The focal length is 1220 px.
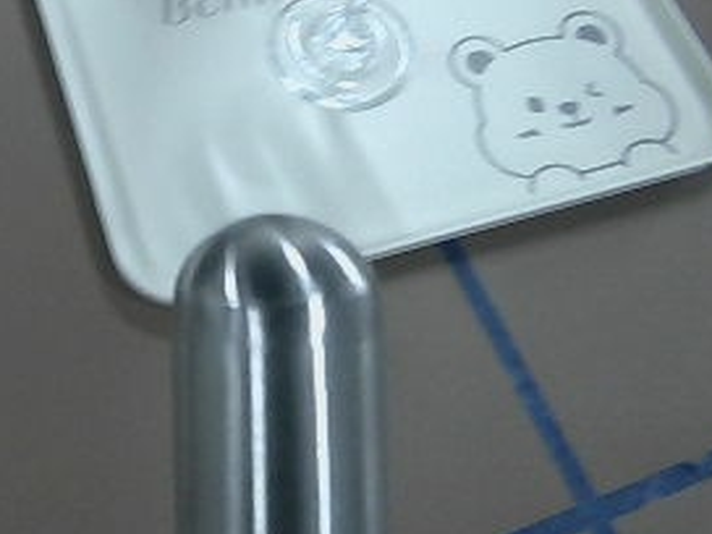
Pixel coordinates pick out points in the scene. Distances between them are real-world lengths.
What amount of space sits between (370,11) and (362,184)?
9.9cm

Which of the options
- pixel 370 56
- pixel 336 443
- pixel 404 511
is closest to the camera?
pixel 336 443

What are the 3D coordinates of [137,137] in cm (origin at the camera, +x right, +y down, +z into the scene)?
(-10.0, -5.9, 55.0)

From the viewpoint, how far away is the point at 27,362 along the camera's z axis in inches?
19.32

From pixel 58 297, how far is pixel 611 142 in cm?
27.2

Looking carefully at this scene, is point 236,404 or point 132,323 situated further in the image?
point 132,323

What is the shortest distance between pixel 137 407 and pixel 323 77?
188 millimetres

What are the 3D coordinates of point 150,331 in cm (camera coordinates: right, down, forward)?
(-8.6, 2.7, 50.8)

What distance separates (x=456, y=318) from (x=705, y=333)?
4.37 inches

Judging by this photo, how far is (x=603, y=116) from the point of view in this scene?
1.988 feet

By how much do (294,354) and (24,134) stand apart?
1.413ft

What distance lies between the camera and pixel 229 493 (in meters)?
0.134

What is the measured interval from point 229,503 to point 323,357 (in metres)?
0.019

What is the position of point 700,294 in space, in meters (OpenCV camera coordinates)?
(0.152, 0.011, 0.573)

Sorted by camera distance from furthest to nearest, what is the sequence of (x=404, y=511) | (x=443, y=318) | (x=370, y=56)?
(x=370, y=56), (x=443, y=318), (x=404, y=511)

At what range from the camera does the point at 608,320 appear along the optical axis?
1.827 feet

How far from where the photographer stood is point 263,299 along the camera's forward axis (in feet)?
0.460

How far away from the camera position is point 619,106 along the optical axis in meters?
0.611

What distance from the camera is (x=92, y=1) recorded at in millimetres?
578

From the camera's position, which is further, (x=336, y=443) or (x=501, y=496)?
(x=501, y=496)

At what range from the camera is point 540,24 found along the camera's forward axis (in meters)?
0.626

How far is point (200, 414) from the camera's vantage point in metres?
0.141

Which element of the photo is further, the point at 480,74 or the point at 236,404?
the point at 480,74
